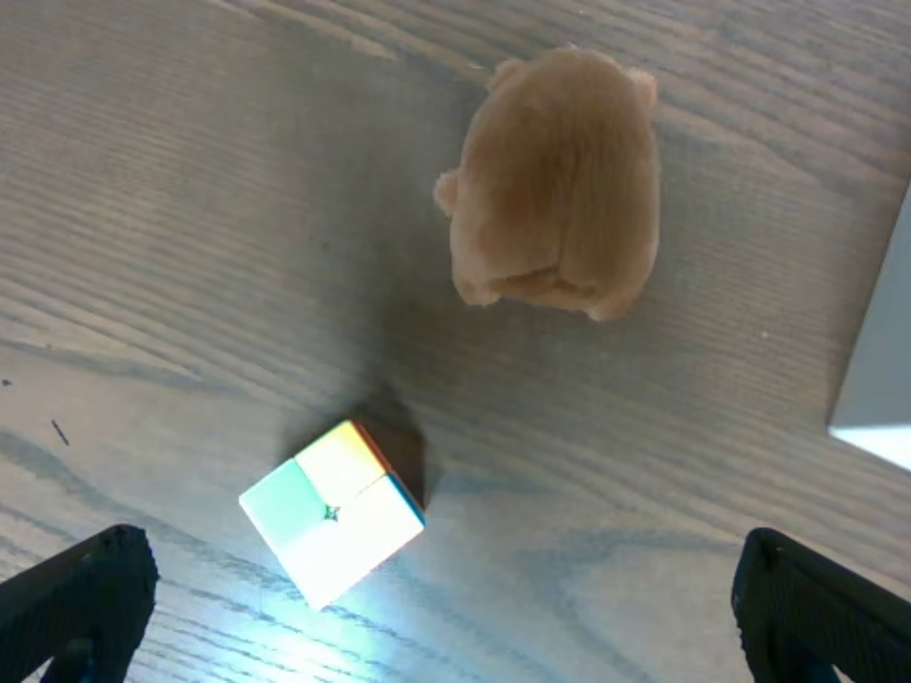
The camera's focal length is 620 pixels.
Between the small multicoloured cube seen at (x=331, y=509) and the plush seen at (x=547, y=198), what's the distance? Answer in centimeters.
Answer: 13.7 centimeters.
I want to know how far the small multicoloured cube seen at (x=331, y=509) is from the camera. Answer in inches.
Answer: 8.8 inches.
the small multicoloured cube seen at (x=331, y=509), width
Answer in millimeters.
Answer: 50 millimeters.
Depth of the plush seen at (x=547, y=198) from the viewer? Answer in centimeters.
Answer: 22.3 centimeters.
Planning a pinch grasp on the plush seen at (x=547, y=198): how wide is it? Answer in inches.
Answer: 3.8 inches.
